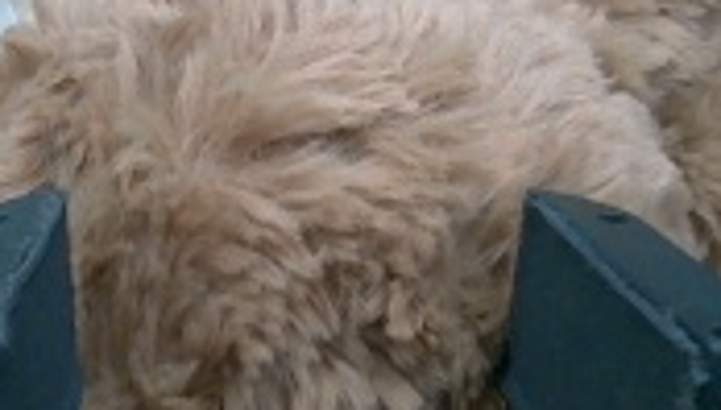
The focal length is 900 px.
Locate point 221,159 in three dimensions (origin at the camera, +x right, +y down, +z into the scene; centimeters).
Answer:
(-1.7, -0.5, 10.8)

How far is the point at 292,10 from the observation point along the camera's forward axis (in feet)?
0.40

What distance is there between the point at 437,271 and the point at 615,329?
0.087ft

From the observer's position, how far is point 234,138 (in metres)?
0.11

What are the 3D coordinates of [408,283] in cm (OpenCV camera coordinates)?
(0.5, 0.9, 10.8)

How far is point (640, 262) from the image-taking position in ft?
0.30

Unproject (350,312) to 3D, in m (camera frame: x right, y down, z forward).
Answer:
(-0.001, 0.013, 0.105)

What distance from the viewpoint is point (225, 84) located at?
0.365 feet

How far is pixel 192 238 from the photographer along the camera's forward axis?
10.5 cm

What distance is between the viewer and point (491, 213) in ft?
0.38

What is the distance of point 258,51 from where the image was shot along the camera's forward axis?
115 mm

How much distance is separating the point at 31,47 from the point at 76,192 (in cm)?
2.2

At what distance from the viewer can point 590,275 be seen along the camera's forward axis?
0.302 feet

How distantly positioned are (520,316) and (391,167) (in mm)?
23

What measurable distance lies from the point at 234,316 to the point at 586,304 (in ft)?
0.12

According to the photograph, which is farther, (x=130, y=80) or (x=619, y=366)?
(x=130, y=80)

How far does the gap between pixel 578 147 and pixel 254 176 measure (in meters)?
0.04

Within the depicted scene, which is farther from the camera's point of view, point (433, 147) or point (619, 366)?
point (433, 147)

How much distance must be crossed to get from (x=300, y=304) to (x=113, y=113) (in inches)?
1.33

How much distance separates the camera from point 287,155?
11.0 cm
